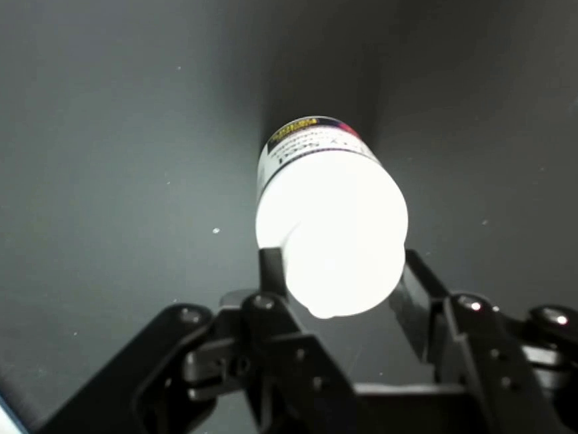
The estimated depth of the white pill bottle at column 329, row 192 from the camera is 0.16 m.
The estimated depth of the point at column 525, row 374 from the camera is 0.09 m.
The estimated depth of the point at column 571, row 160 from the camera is 0.26 m.
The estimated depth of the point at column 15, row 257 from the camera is 0.26 m.
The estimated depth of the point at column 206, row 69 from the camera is 0.23 m.
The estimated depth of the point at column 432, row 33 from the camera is 0.23 m.
